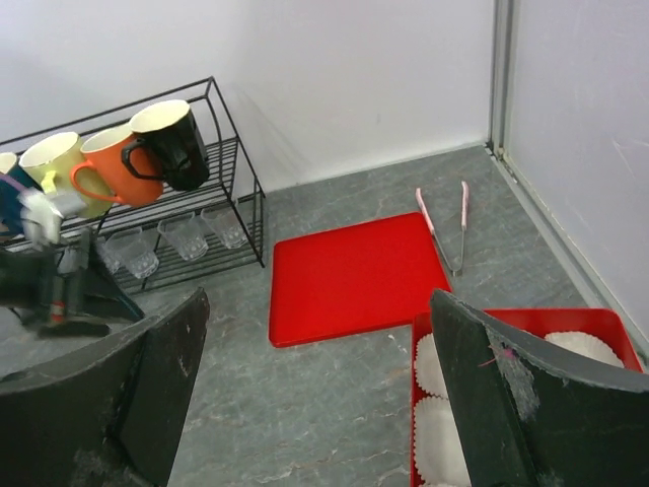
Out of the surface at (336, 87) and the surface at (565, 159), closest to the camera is the surface at (565, 159).
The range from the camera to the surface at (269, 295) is 0.60 metres.
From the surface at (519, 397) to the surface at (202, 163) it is 0.55 metres.
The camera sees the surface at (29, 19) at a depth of 0.60 metres.
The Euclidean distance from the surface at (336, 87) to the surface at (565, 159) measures 0.38 metres.
